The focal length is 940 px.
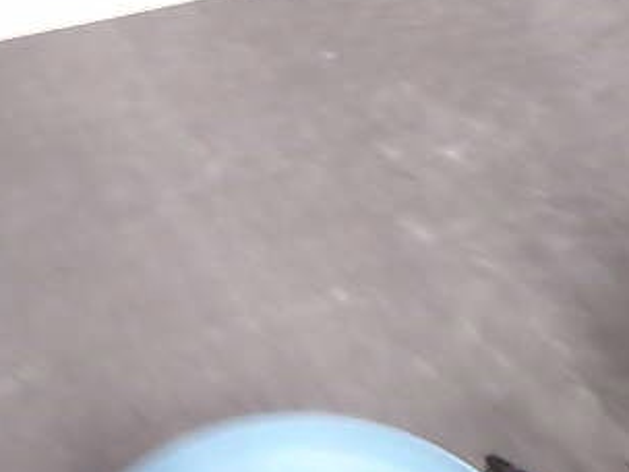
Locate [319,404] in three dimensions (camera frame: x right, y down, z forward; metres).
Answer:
(0.003, 0.083, 0.457)

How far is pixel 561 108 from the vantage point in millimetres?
684

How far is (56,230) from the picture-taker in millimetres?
549

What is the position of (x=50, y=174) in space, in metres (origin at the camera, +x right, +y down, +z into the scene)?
(-0.168, -0.039, 0.592)

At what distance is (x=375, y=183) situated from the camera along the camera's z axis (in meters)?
0.605

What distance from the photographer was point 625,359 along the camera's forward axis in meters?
0.495

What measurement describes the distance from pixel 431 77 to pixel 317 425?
363 millimetres

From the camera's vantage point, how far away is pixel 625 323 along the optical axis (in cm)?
51.5

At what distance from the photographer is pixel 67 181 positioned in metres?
0.589

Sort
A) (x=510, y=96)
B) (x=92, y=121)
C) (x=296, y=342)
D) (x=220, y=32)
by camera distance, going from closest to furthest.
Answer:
1. (x=296, y=342)
2. (x=92, y=121)
3. (x=510, y=96)
4. (x=220, y=32)

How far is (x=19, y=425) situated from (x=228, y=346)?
11.3 centimetres

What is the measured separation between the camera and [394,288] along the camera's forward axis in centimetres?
52.7

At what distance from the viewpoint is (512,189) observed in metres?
0.606

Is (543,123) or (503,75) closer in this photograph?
(543,123)

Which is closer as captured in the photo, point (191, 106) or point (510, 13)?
point (191, 106)

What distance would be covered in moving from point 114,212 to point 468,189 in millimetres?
221

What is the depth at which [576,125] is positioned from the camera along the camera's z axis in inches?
26.36

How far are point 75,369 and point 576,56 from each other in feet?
1.540

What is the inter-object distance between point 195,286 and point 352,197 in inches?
5.00

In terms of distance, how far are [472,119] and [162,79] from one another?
224 mm

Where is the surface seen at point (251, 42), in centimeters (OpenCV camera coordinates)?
(-5.0, -15.1, 74.3)

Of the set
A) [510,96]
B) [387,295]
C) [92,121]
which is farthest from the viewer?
[510,96]
